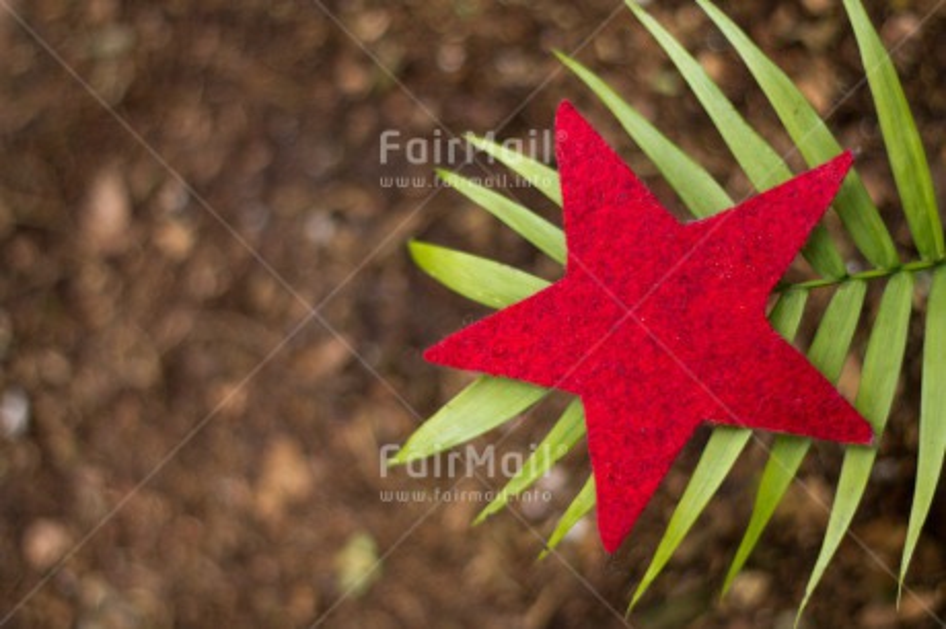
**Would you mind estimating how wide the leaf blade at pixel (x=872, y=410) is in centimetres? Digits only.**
0.8

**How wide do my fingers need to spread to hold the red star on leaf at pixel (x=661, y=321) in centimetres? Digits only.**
10.1

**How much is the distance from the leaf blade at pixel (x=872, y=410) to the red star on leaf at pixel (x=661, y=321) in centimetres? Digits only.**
5.4

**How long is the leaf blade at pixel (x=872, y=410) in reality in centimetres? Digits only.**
8.3

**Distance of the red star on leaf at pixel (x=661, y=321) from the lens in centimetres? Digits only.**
34.1

